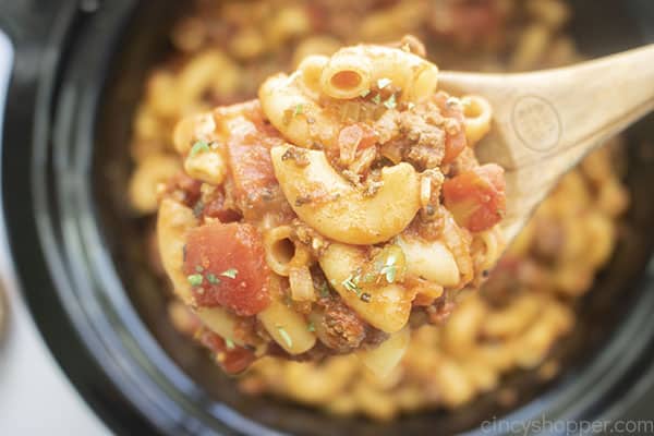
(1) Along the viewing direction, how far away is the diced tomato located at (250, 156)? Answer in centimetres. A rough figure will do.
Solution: around 20 centimeters
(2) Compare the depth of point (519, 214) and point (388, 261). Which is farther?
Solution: point (519, 214)
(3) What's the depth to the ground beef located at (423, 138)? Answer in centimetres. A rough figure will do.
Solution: around 19 centimeters
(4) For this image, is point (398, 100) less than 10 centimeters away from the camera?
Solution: no
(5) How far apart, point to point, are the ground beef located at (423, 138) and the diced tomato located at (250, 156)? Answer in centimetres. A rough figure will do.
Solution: around 4 centimeters
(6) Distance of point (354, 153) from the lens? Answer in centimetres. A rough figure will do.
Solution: around 19 centimeters
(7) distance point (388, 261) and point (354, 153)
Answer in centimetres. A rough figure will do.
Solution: around 2 centimeters
